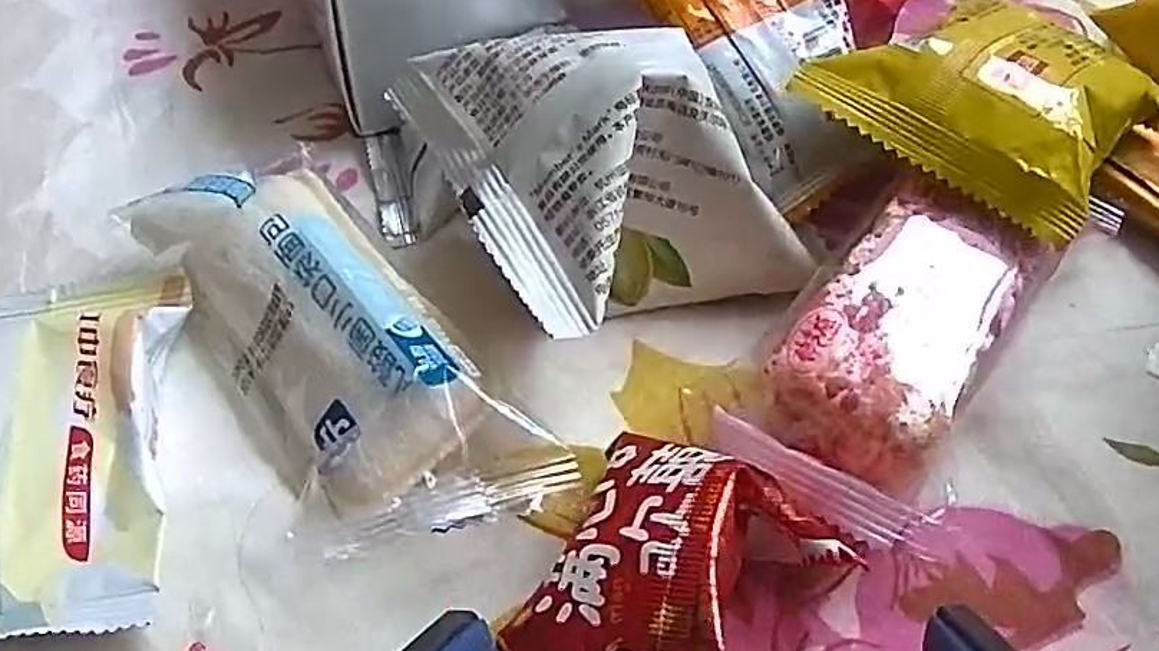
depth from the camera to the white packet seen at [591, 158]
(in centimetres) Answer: About 19.0 cm.
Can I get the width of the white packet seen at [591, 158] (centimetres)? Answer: About 5.3 cm.
